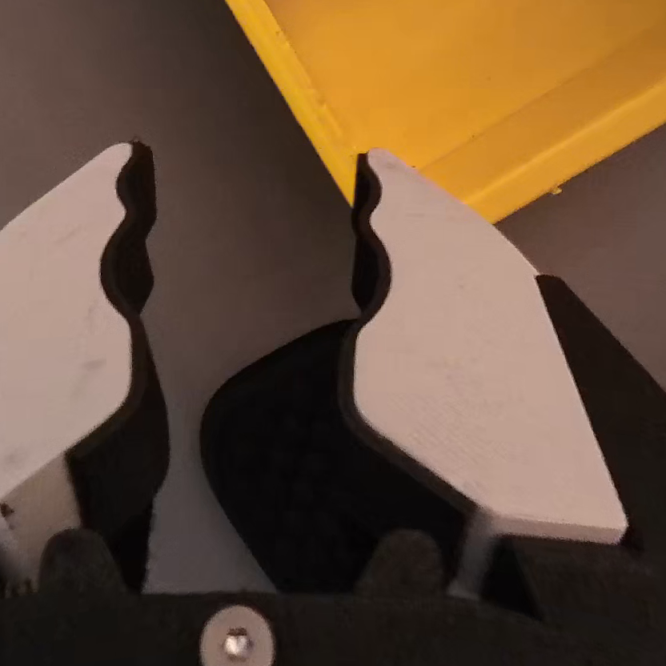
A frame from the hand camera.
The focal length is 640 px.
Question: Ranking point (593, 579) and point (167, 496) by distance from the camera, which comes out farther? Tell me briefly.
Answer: Probably point (167, 496).

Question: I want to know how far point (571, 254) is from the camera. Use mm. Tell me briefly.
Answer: The camera is 317 mm from point (571, 254).

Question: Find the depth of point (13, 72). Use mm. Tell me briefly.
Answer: Close to 245 mm.

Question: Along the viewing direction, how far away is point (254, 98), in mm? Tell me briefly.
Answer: It's about 264 mm away.

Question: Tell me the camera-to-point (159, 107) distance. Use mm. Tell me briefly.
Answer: I'd estimate 260 mm.

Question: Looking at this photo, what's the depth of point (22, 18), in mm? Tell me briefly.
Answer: I'd estimate 236 mm.

